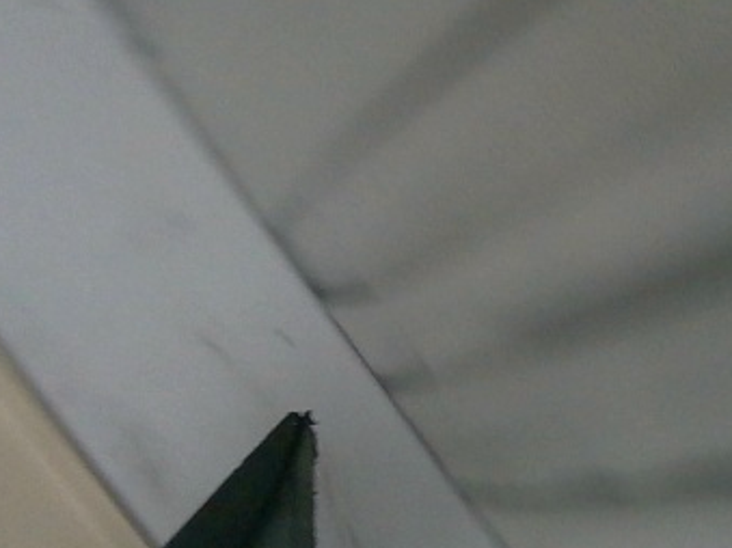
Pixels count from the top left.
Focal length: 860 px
The extra depth of pixel (225, 117) over pixel (171, 421) is 2.6 inches.
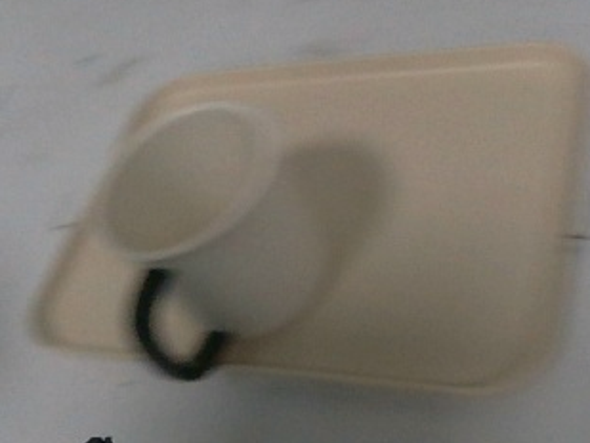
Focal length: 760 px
The extra depth of pixel (401, 50) over pixel (237, 218) is 6.9 inches.
